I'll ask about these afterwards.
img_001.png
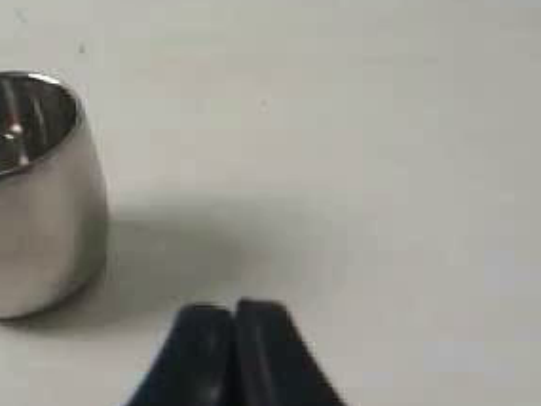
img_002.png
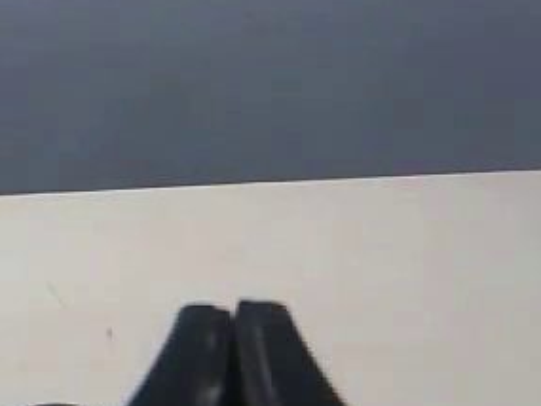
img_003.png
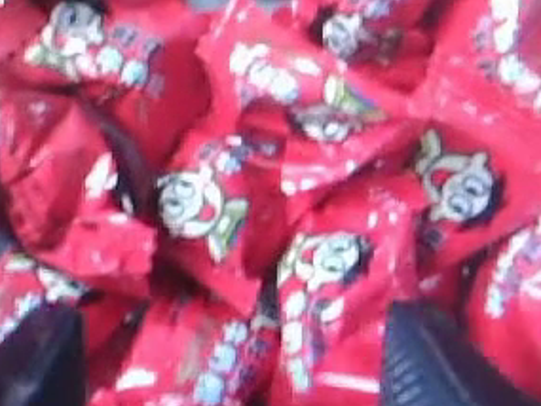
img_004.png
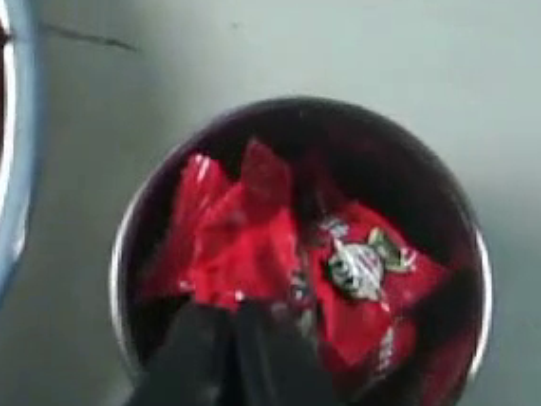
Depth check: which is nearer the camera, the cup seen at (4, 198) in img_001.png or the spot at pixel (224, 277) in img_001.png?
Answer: the cup seen at (4, 198) in img_001.png
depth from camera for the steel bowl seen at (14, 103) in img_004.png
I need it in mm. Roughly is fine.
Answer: 210 millimeters
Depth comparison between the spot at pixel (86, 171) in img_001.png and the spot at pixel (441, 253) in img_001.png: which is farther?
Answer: the spot at pixel (441, 253) in img_001.png
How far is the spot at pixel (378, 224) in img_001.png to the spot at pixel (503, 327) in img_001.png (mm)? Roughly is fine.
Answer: 70 millimeters
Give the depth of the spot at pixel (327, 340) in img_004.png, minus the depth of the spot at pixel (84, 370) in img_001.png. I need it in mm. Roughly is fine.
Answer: -177 millimeters
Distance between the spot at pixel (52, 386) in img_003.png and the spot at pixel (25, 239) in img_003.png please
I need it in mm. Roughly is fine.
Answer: 45 millimeters
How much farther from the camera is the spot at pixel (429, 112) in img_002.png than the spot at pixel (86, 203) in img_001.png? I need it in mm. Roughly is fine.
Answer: 708 millimeters
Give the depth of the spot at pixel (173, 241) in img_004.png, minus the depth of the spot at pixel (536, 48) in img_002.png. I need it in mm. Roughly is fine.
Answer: -858 millimeters
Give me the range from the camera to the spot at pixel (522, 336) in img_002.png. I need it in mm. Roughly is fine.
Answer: 575 millimeters
